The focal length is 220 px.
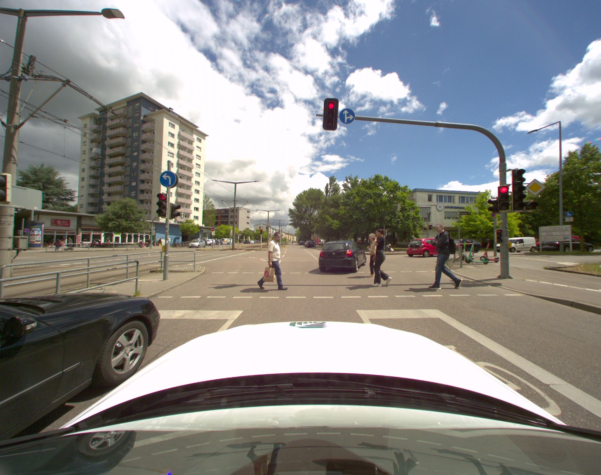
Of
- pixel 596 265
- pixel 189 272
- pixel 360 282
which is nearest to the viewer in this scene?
pixel 360 282

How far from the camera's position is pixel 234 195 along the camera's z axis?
31.9m

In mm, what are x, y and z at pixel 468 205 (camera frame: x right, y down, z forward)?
(30289, -5653, 41676)

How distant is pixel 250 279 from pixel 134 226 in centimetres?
4547

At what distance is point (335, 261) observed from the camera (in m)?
9.48

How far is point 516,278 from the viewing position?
7.41 metres

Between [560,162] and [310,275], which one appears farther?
[560,162]

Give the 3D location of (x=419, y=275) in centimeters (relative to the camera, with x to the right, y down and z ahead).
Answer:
(441, 151, 865)

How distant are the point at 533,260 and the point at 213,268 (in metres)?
18.3

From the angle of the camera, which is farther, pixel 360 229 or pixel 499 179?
pixel 360 229

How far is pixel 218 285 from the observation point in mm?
7256

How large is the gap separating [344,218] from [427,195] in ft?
49.7

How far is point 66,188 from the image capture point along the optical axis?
55.9m

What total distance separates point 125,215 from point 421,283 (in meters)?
49.9

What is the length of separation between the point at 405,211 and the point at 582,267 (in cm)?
2363

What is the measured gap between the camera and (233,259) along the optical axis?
16815 millimetres

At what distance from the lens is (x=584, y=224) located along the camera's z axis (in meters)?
17.3

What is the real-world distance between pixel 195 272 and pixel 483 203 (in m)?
46.4

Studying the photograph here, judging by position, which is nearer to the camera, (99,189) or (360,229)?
(360,229)

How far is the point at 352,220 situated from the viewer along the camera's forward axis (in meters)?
37.3

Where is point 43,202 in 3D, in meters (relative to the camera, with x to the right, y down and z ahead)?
(-6.45, -0.82, 5.55)

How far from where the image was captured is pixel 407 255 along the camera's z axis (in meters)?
18.2

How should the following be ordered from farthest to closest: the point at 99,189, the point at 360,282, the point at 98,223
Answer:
the point at 99,189 > the point at 98,223 > the point at 360,282
